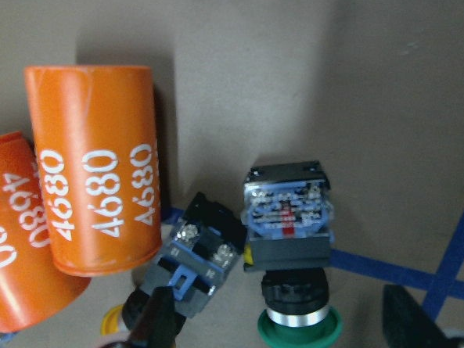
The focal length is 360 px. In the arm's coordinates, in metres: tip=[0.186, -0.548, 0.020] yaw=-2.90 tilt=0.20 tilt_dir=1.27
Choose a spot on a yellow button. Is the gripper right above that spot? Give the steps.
Yellow button: pixel (196, 254)
Spot straight below the gripper: (280, 291)
Gap right in the image ≈ -0.034 m
Gap up in the image ≈ 0.024 m
Image right, in the arm's axes = (cos(yaw), sin(yaw)) = (cos(-2.90), sin(-2.90)) = (-0.971, -0.239)
Image up, in the arm's axes = (-sin(yaw), cos(yaw)) = (0.239, -0.971)
Move = gap right * image right + gap up * image up = -0.034 * (-0.971, -0.239) + 0.024 * (0.239, -0.971) = (0.039, -0.015) m
Target = tip + move = (0.186, -0.548) + (0.039, -0.015) = (0.225, -0.563) m
Distance to move = sqrt(0.039^2 + (-0.015)^2) = 0.042 m
Lined up (within 0.02 m)? 0.042 >= 0.02, so no
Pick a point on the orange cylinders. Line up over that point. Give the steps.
Orange cylinders: pixel (98, 168)
Spot straight below the gripper: (280, 291)
Gap right in the image ≈ -0.066 m
Gap up in the image ≈ 0.062 m
Image right, in the arm's axes = (cos(yaw), sin(yaw)) = (cos(-2.90), sin(-2.90)) = (-0.971, -0.239)
Image up, in the arm's axes = (-sin(yaw), cos(yaw)) = (0.239, -0.971)
Move = gap right * image right + gap up * image up = -0.066 * (-0.971, -0.239) + 0.062 * (0.239, -0.971) = (0.079, -0.044) m
Target = tip + move = (0.186, -0.548) + (0.079, -0.044) = (0.265, -0.592) m
Distance to move = sqrt(0.079^2 + (-0.044)^2) = 0.090 m
Lined up to begin with (within 0.02 m)? 0.090 >= 0.02, so no
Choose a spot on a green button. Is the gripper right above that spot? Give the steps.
Green button: pixel (288, 223)
Spot straight below the gripper: (280, 291)
Gap right in the image ≈ 0.003 m
Gap up in the image ≈ 0.036 m
Image right, in the arm's axes = (cos(yaw), sin(yaw)) = (cos(-2.90), sin(-2.90)) = (-0.971, -0.239)
Image up, in the arm's axes = (-sin(yaw), cos(yaw)) = (0.239, -0.971)
Move = gap right * image right + gap up * image up = 0.003 * (-0.971, -0.239) + 0.036 * (0.239, -0.971) = (0.006, -0.036) m
Target = tip + move = (0.186, -0.548) + (0.006, -0.036) = (0.192, -0.584) m
Distance to move = sqrt(0.006^2 + (-0.036)^2) = 0.036 m
Lined up (within 0.02 m)? 0.036 >= 0.02, so no
